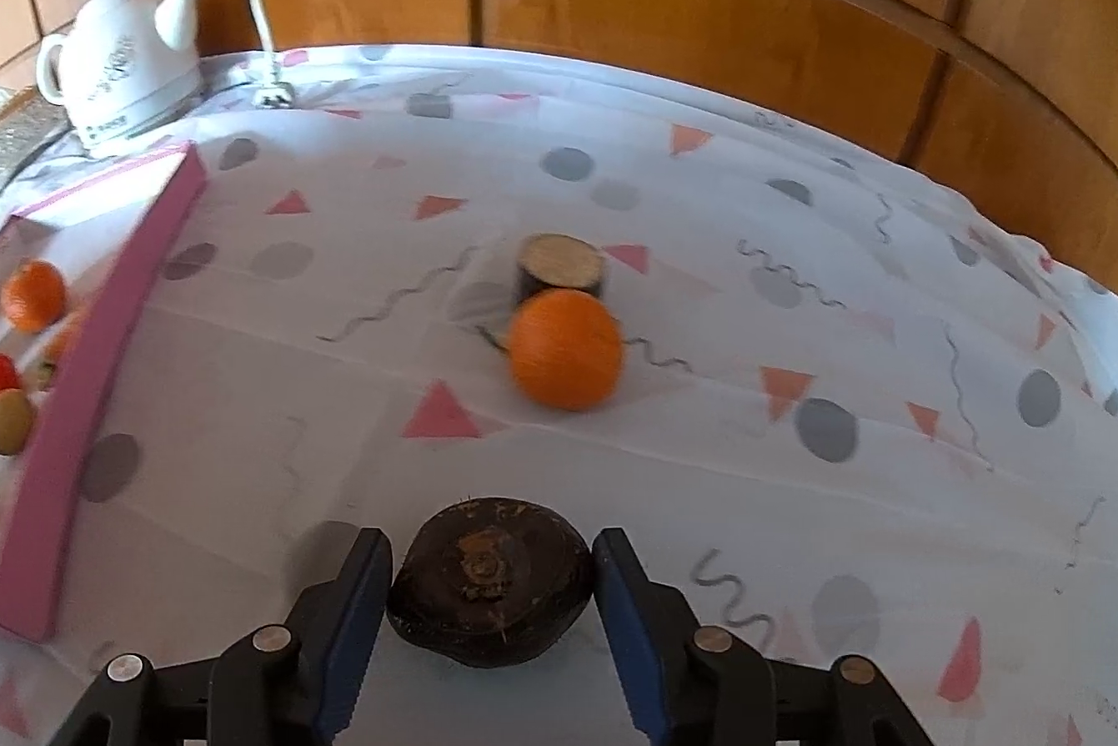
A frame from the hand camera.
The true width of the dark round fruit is four centimetres.
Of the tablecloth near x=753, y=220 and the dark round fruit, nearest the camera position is the dark round fruit.
